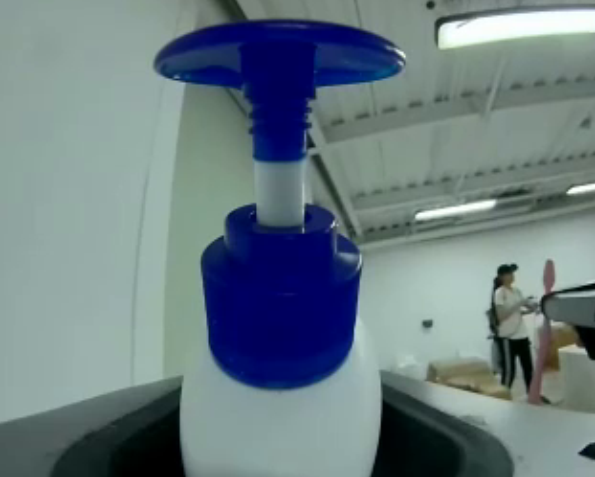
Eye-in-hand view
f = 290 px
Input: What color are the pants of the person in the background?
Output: Black with white stripes
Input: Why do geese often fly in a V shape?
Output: Flying in a V lets each goose save energy by using the lift from the bird ahead.
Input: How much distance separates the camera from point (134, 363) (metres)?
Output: 0.54 m
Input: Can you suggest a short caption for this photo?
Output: Close-up in a bright workshop
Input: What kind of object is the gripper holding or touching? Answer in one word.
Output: Bottle
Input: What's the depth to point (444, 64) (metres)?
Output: 1.97 m
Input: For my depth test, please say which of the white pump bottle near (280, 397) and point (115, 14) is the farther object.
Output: point (115, 14)
